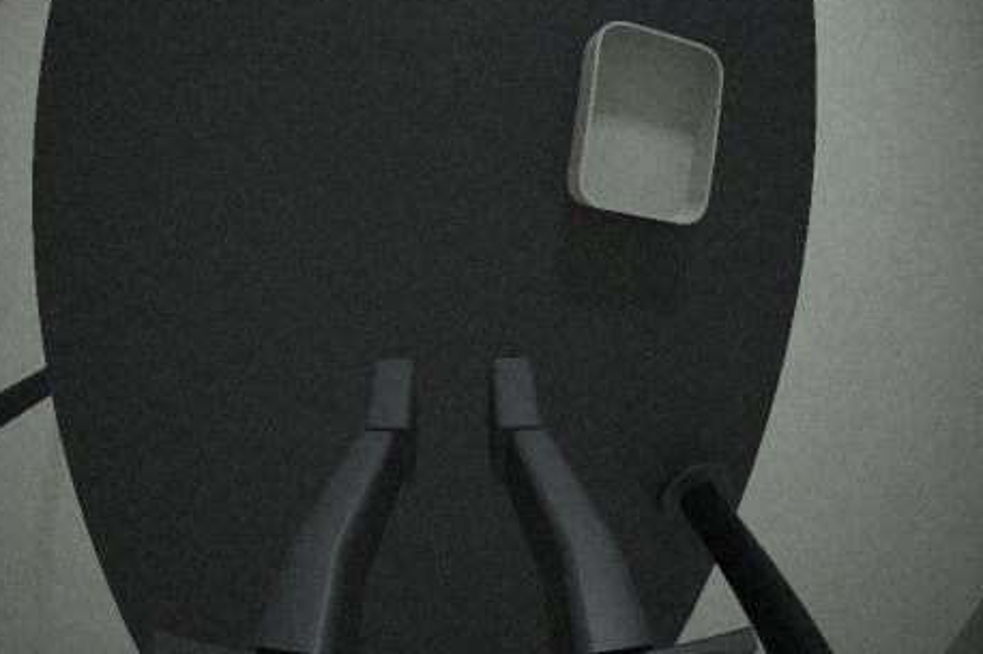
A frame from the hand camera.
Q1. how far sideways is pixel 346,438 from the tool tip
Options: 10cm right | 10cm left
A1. 10cm left

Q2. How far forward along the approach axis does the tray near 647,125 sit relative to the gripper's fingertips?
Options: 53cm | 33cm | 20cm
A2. 33cm

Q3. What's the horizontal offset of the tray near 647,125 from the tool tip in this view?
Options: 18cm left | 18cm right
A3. 18cm right

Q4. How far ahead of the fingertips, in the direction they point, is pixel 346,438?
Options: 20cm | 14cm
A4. 20cm

